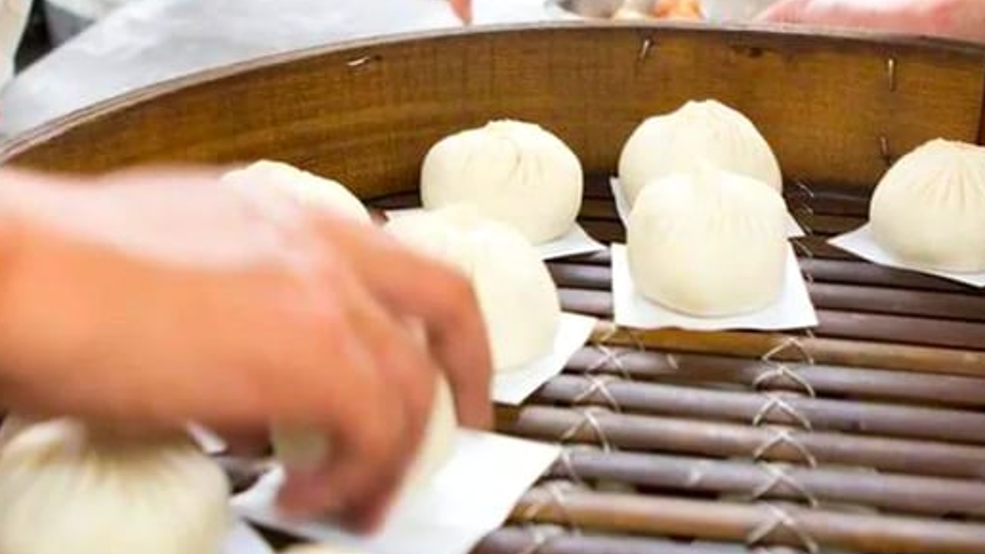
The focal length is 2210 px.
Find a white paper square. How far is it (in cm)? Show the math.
Pixel: (426, 507)
Opposite edges: (251, 522), (556, 457)
Apparent size = sqrt((556 - 251)**2 + (522 - 457)**2) = 312 px
Real size ~ 8.7 cm
Depth = focal length * real size / apparent size = 2210 * 8.7 / 312 = 61.6 cm
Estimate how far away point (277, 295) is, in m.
0.490
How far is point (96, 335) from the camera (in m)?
0.478
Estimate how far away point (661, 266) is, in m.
0.724
